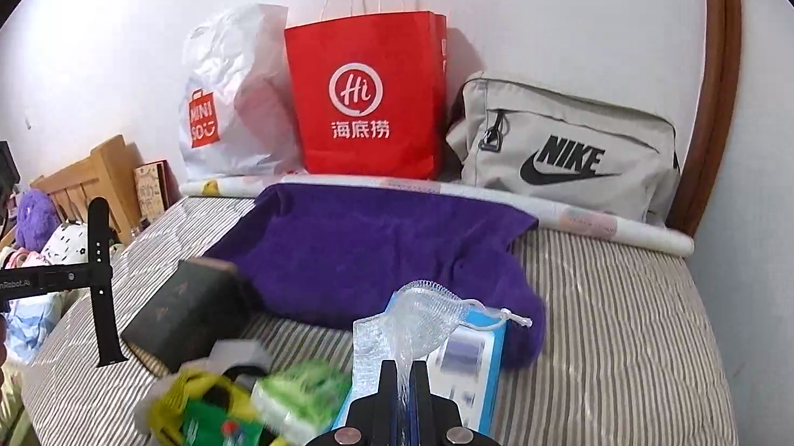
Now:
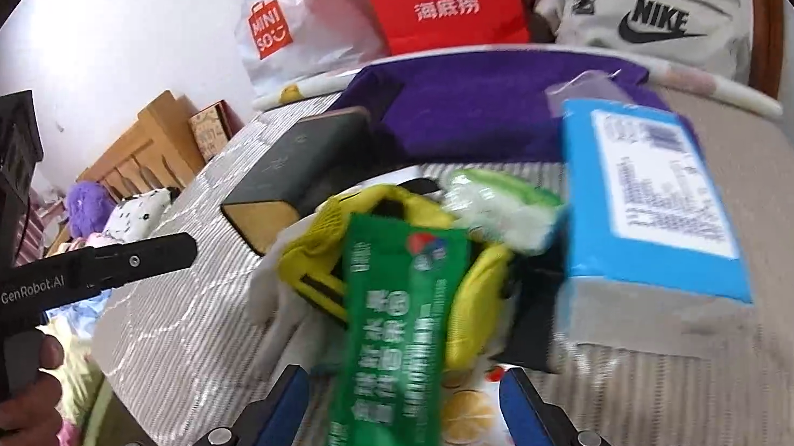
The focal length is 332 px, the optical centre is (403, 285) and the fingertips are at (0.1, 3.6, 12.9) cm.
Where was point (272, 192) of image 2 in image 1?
[150, 343]
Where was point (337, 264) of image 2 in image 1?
[181, 427]
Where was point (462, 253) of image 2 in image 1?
[254, 442]
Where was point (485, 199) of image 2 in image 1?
[274, 409]
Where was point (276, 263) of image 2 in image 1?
[148, 409]
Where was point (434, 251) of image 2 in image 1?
[237, 436]
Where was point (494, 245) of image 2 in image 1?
[279, 437]
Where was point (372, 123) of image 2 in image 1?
[241, 280]
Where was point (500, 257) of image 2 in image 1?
out of view
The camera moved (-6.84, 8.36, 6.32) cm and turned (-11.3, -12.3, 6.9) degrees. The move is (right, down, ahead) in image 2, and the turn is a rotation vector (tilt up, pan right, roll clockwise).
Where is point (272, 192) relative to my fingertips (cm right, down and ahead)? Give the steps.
Same point in image 1: (150, 343)
Lens distortion: too large to triangulate
Depth ≈ 19.4 cm
Right of the camera ≈ -8.4 cm
Down from the camera ≈ -5.9 cm
Offset = (right, down, depth) - fingertips = (-8.4, -5.9, 19.4) - (0.1, 3.6, 12.9) = (-8.5, -9.5, 6.5) cm
Between the fingers? no
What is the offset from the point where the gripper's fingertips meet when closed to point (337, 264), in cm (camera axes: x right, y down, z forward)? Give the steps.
Same point in image 1: (181, 427)
Lens distortion: too large to triangulate
Depth ≈ 16.0 cm
Right of the camera = (x - centre x) × depth / focal length = (337 - 403) × 16.0 / 332 = -3.2 cm
Down from the camera = (y - centre y) × depth / focal length = (264 - 285) × 16.0 / 332 = -1.0 cm
Offset = (right, down, depth) - fingertips = (-3.2, -1.0, 16.0) - (0.1, 3.6, 12.9) = (-3.3, -4.6, 3.1) cm
Between the fingers? no
